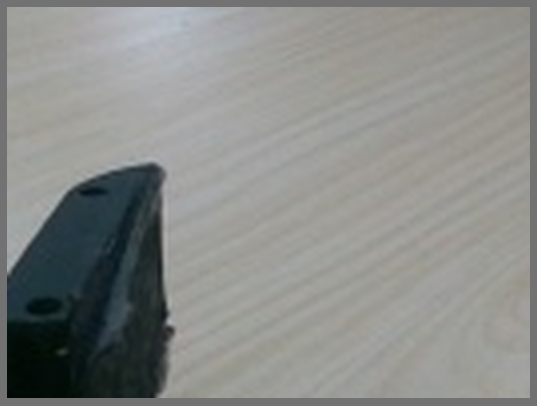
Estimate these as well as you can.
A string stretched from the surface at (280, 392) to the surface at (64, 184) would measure 118 mm.
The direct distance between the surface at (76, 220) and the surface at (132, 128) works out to 235 mm.
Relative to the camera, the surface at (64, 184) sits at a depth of 293 mm.
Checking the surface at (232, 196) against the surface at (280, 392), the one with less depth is the surface at (280, 392).
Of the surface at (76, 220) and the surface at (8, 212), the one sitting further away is the surface at (8, 212).
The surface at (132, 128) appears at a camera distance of 320 mm.
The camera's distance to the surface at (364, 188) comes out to 283 mm.
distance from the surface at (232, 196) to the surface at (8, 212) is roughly 72 mm
